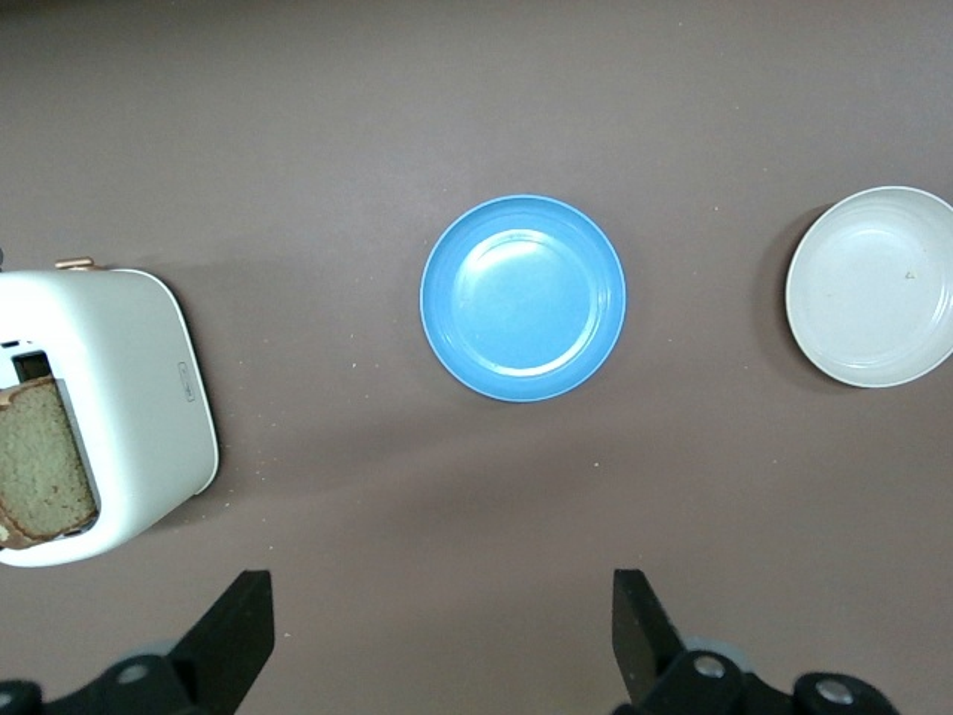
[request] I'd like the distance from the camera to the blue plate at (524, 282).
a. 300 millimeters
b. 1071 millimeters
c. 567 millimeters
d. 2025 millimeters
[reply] c
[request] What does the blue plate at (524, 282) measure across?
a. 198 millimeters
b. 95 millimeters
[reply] a
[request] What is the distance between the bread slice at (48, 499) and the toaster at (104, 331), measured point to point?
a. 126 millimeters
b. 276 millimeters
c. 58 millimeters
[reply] a
